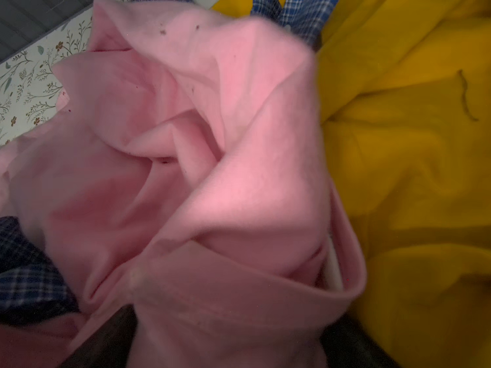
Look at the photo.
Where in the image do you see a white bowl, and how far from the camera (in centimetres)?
This photo doesn't show any white bowl.
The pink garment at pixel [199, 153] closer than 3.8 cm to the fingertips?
no
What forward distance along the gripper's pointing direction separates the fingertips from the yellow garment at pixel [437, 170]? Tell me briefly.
Approx. 1.8 cm.
